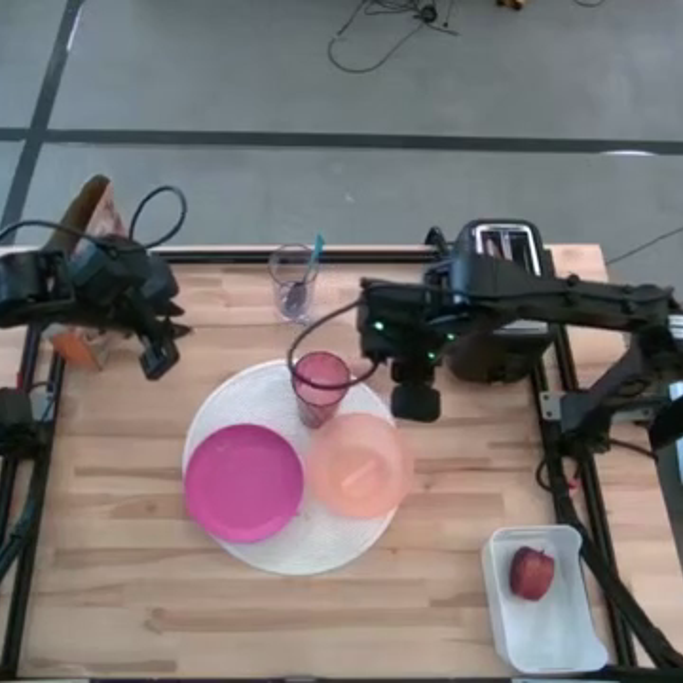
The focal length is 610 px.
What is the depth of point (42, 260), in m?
0.689
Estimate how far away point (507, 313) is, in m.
0.615
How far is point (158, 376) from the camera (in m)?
0.765
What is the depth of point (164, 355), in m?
0.742
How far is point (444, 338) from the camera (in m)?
0.702
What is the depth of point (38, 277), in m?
0.659
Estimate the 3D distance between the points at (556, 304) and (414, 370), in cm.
20.5
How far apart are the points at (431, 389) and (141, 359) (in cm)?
36.7
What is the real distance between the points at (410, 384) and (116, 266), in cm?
37.6
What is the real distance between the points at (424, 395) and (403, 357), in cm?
5.3
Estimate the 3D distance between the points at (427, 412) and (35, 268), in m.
0.487
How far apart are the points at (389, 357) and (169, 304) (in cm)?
31.6
